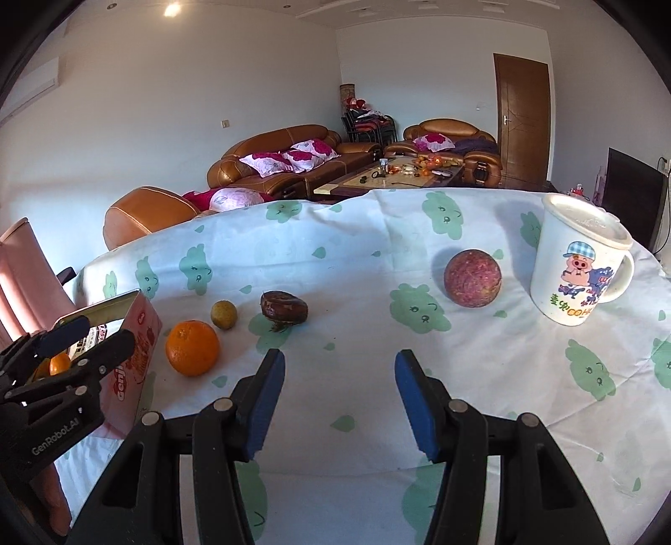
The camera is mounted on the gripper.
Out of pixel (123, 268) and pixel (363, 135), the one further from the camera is pixel (363, 135).
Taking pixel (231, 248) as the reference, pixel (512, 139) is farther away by 253.2 cm.
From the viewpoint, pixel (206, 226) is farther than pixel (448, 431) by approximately 21.9 cm.
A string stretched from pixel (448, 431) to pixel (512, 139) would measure 447.2 cm.
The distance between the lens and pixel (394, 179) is 163.9 cm.
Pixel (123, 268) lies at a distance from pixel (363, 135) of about 398.3 cm.
